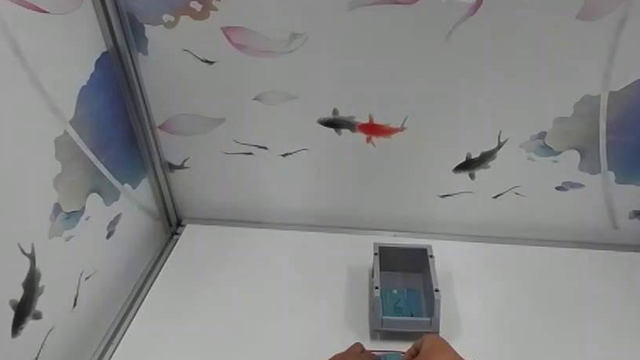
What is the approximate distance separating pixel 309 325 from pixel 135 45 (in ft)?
2.077

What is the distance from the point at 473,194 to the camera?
0.962m

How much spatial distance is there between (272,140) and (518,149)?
1.782ft

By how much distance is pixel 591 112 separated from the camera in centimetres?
80.9

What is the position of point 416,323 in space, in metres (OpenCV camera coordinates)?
(0.178, 0.265, 0.750)

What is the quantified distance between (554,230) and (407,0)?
660 mm

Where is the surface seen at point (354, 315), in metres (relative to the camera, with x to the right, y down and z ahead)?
(0.069, 0.267, 0.813)

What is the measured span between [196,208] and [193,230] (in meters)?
0.064

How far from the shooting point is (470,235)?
3.339 ft

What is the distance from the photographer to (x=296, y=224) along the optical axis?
3.440 feet

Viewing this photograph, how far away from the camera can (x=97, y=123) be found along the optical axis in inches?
32.22

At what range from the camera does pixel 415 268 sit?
88.1cm

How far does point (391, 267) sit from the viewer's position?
2.920 ft

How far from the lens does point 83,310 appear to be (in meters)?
0.783

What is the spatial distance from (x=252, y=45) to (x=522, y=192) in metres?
0.674

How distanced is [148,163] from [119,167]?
3.43 inches

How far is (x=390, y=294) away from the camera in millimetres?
848

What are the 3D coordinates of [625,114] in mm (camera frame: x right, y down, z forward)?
(618, -134, 805)
